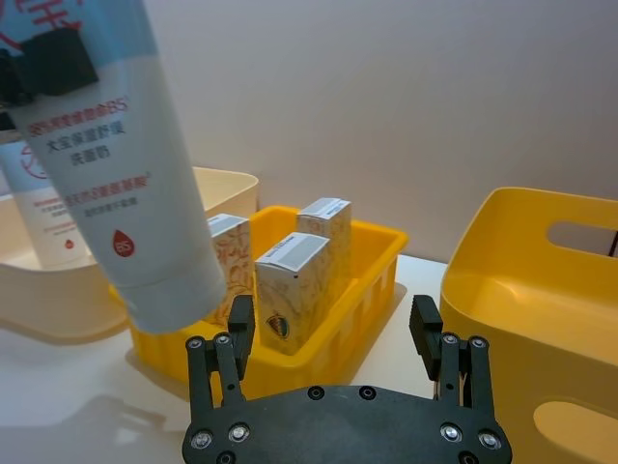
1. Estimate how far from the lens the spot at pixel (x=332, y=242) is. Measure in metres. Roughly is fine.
0.37
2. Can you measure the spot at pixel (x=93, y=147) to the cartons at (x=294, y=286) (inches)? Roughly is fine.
6
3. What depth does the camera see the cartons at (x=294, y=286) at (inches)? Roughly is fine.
10
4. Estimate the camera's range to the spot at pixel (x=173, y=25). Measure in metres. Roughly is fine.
0.55
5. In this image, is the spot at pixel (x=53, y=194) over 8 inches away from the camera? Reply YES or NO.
YES.
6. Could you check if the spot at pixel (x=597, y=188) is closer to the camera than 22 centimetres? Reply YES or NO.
NO.
